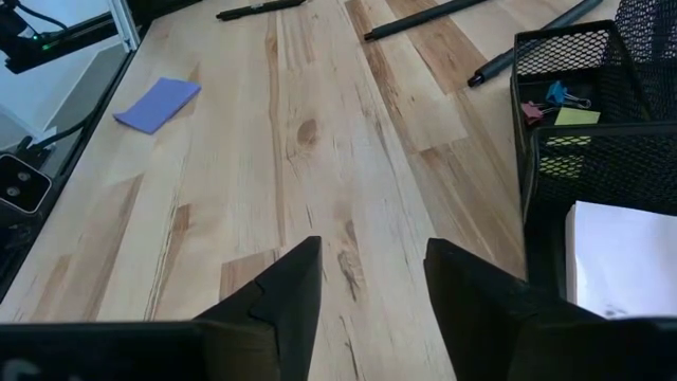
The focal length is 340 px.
* **camera proximity the point at x=19, y=59 vs the point at x=399, y=358:** the point at x=399, y=358
* **the point at x=372, y=341 depth from viewpoint:** 16.6cm
* **range to the point at x=22, y=109:** 216.6cm
* **distant one of the point at x=300, y=197, the point at x=520, y=302:** the point at x=300, y=197
* **measured depth of the point at x=58, y=106:** 241.5cm
* **line length the point at x=19, y=59 to the point at x=22, y=109:** 217.7cm
